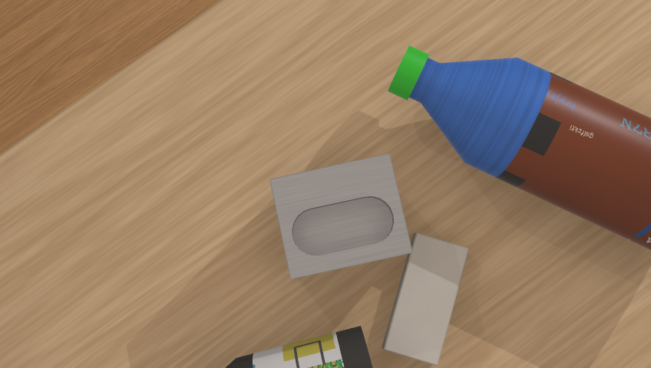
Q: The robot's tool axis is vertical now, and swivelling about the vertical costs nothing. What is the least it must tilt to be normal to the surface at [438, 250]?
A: Roughly 0 degrees
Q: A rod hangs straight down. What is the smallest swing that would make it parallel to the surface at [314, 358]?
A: Roughly 50 degrees
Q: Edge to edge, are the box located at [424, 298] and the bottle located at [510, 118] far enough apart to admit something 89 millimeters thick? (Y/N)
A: N
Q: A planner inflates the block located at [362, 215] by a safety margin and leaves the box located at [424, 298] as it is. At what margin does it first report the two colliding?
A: Roughly 5 millimeters
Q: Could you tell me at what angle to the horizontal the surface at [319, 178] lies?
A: Roughly 0 degrees
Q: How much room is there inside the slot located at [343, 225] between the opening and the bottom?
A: Roughly 7 millimeters
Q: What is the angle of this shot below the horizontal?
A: Roughly 83 degrees
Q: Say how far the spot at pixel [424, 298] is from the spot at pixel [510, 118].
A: Roughly 120 millimeters
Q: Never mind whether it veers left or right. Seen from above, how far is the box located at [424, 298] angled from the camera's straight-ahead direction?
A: Roughly 16 degrees
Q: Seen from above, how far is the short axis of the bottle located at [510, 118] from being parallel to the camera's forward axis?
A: Roughly 26 degrees
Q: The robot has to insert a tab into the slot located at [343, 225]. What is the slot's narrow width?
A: Roughly 25 millimeters
